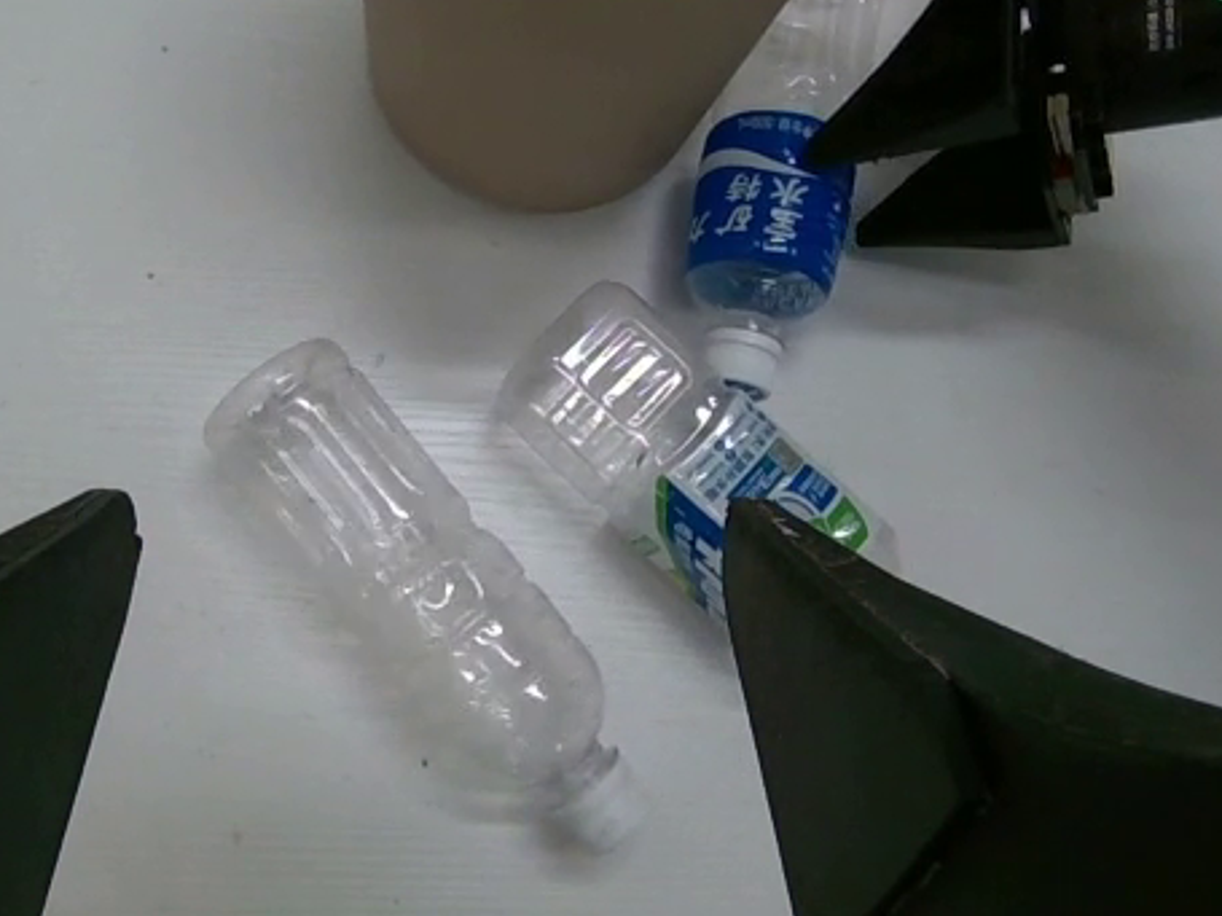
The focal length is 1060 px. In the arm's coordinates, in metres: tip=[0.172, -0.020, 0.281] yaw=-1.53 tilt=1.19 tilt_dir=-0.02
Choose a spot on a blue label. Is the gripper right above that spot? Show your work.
Blue label: at (777, 216)
Where the gripper would land: (360, 653)
Offset right in the image ≈ 0.159 m
Offset up in the image ≈ 0.167 m
Image right, in the arm's axes = (cos(yaw), sin(yaw)) = (cos(-1.53), sin(-1.53)) = (0.041, -0.999)
Image up, in the arm's axes = (-sin(yaw), cos(yaw)) = (0.999, 0.041)
Move = offset right × image right + offset up × image up = 0.159 × (0.041, -0.999) + 0.167 × (0.999, 0.041) = (0.173, -0.152) m
Target = tip + move = (0.172, -0.020) + (0.173, -0.152) = (0.345, -0.172) m
Distance to move = √(0.173² + (-0.152)²) = 0.230 m
Lined up (within 0.02 m)? 0.230 ≥ 0.02, so no
